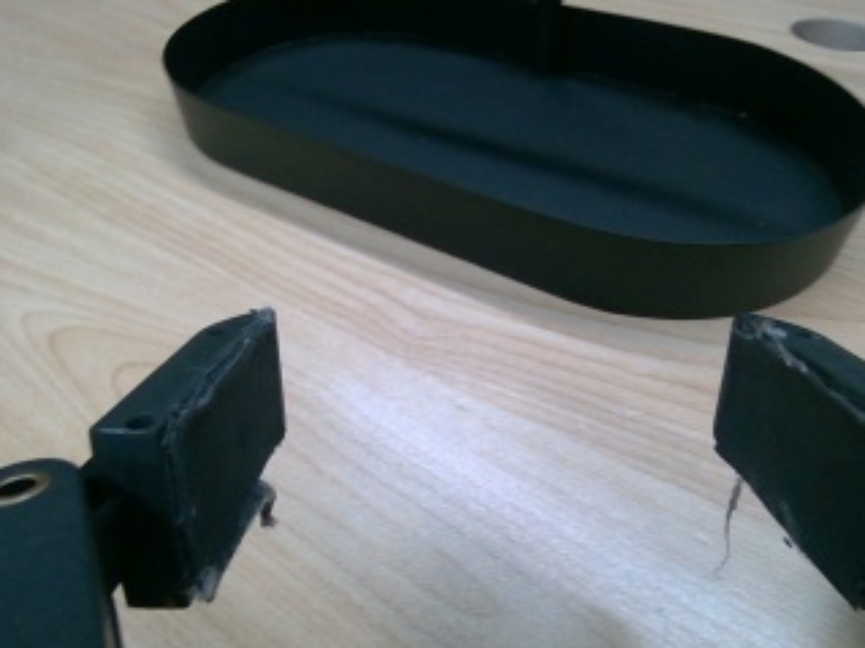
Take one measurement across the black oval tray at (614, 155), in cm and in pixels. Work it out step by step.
Physical span ≈ 28.6 cm
Edge pixels: (168, 67), (854, 214)
Apparent span = √((854 - 168)² + (214 - 67)²) = 702 px
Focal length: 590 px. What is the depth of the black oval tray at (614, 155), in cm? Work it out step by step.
Depth = focal length × physical span / apparent span = 590 × 28.6 / 702 = 24.0 cm
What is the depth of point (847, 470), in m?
0.071
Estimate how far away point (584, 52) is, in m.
0.288
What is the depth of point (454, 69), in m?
0.304
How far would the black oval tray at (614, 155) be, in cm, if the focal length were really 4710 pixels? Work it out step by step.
Depth = focal length × physical span / apparent span = 4710 × 28.6 / 702 = 191.9 cm
